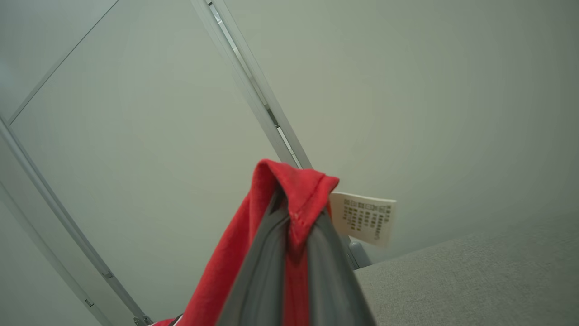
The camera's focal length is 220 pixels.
Out of the surface at x=459, y=55 and the surface at x=91, y=145, closest to the camera is the surface at x=459, y=55.
The distance between the camera and the surface at x=388, y=150 comes out to 0.527 m.
Seen from the camera, the surface at x=290, y=57 lies at a depth of 0.515 m.
The camera is separated from the surface at x=378, y=80 by 0.489 m.
A string stretched from the surface at x=459, y=55 to the surface at x=378, y=80 would measure 0.159 m.
Going straight from the surface at x=348, y=113 to the surface at x=290, y=57 covers 0.187 m.
